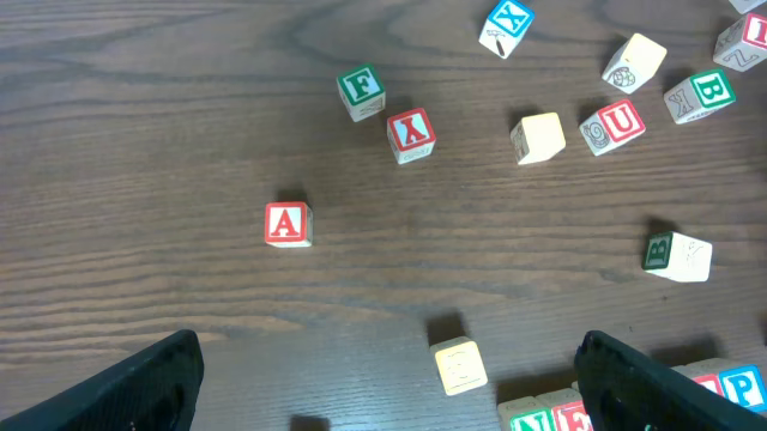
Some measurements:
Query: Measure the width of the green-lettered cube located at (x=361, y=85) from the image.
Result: Maybe 3.4 cm.
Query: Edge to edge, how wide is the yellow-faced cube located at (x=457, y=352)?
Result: Somewhere near 3.0 cm.
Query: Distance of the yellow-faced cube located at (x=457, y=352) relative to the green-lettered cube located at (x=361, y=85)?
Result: Approximately 21.5 cm.
